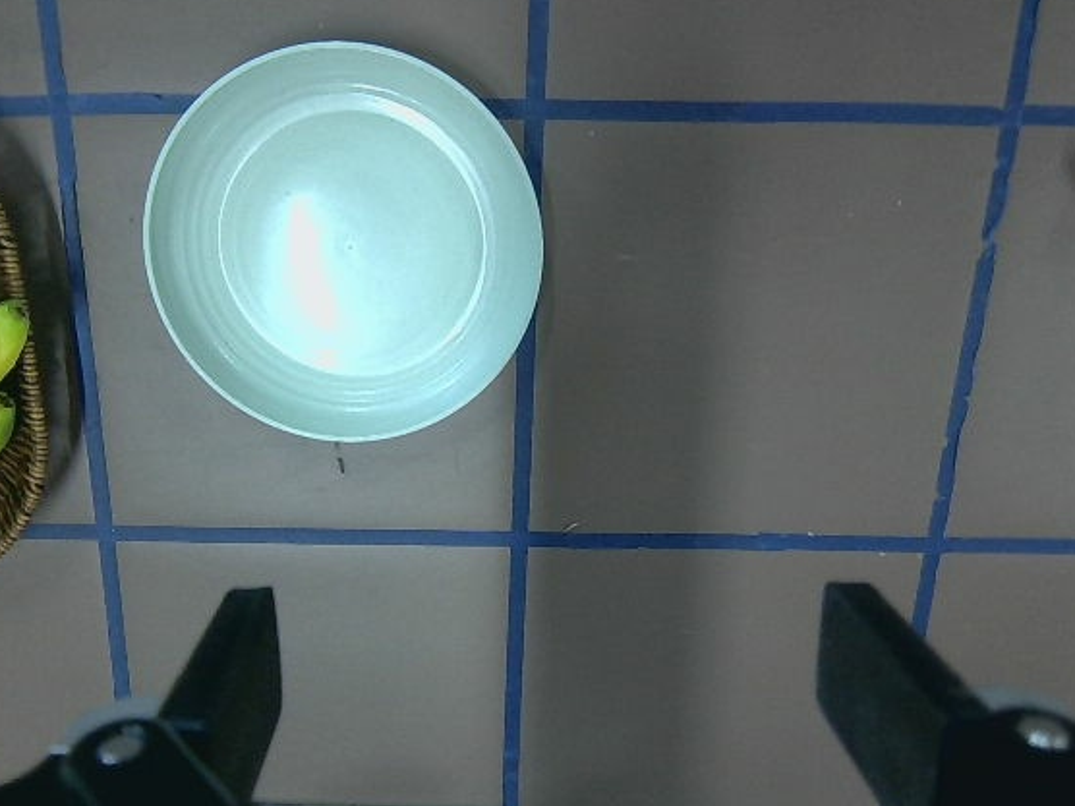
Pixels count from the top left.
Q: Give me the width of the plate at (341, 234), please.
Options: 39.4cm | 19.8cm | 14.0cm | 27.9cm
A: 19.8cm
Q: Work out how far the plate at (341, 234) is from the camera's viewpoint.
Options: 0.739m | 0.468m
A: 0.468m
